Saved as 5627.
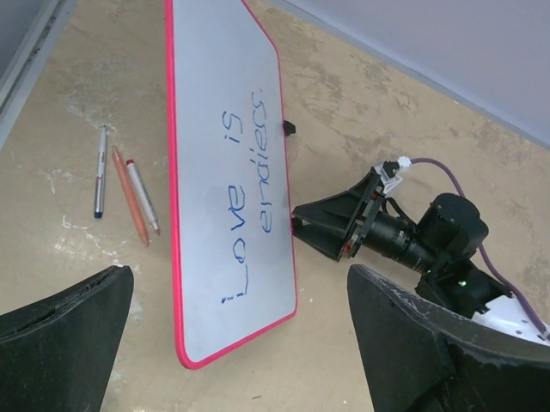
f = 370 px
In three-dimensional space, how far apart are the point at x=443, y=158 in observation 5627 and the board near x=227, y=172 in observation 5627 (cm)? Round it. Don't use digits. Fifty-two centimetres
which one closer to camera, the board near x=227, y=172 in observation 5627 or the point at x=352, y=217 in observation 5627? The board near x=227, y=172 in observation 5627
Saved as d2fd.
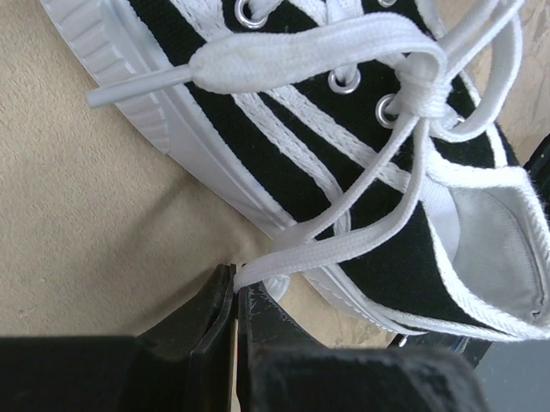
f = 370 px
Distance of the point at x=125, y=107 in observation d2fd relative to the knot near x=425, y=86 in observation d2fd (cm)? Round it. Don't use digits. Eight centimetres
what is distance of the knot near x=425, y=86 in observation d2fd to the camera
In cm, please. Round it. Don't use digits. Nine centimetres
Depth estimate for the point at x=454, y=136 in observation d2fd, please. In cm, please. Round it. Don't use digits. Eleven centimetres
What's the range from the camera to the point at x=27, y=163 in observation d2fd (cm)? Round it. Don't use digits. Ten centimetres
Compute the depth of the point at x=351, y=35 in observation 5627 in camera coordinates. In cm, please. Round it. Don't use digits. Seventy centimetres
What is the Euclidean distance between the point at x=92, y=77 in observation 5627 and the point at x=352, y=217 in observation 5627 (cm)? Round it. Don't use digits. Forty-two centimetres
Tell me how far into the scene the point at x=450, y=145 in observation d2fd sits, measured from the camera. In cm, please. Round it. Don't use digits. Eleven centimetres
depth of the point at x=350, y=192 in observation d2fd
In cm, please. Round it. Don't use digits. Ten centimetres
